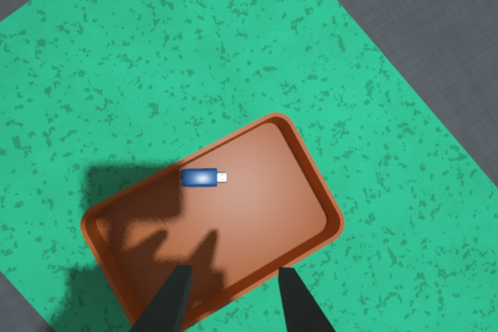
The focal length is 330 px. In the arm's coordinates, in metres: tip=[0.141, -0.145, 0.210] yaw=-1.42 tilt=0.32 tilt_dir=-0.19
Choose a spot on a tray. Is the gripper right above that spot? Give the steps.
Tray: pixel (216, 222)
Going straight down, the gripper lands at: (216, 226)
Gap right in the picture ≈ 0.000 m
Gap up in the picture ≈ 0.003 m
Picture right, in the arm's axes = (cos(yaw), sin(yaw)) = (cos(-1.42), sin(-1.42)) = (0.150, -0.989)
Picture up, in the arm's axes = (-sin(yaw), cos(yaw)) = (0.989, 0.150)
Move = gap right * picture right + gap up * picture up = 0.000 * (0.150, -0.989) + 0.003 * (0.989, 0.150) = (0.003, 0.000) m
Goal = tip + move = (0.141, -0.145) + (0.003, 0.000) = (0.144, -0.145) m
Distance to move = sqrt(0.003^2 + 0.000^2) = 0.003 m
Lined up (within 0.02 m)? 0.003 < 0.02, so yes
